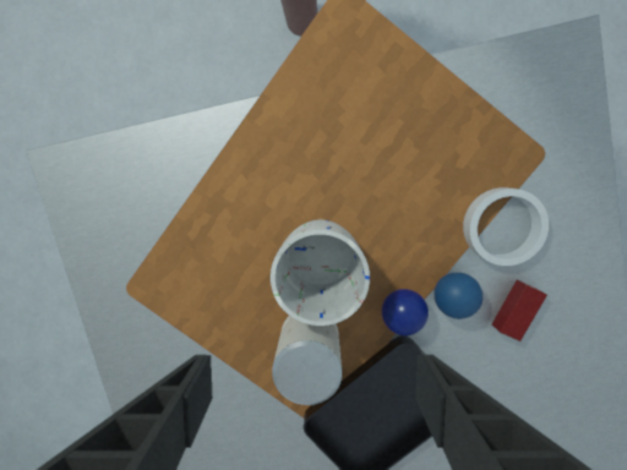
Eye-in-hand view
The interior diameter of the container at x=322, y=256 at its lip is 9.0 cm.
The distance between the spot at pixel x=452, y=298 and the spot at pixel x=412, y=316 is 5.1 cm.
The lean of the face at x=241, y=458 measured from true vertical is 90°.
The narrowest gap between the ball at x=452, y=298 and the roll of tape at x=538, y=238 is 2.6 cm.
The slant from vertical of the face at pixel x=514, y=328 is 90°.
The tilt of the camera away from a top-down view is 10°.
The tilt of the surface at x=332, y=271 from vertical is 90°.
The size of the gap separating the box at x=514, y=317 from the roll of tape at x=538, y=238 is 2.8 cm.
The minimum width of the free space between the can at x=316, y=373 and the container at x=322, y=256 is 2.2 cm.
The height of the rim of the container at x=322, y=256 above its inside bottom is 11.3 cm.
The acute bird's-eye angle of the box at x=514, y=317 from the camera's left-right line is 66°.
